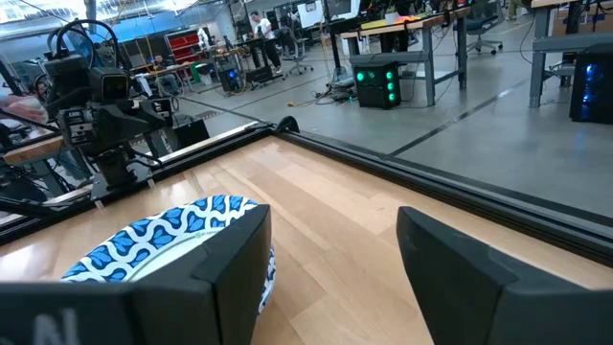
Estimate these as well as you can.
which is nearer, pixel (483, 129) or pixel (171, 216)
Pixel (171, 216).
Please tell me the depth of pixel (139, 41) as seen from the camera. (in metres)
4.77 meters.
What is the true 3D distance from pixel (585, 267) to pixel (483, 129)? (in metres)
2.77 meters.
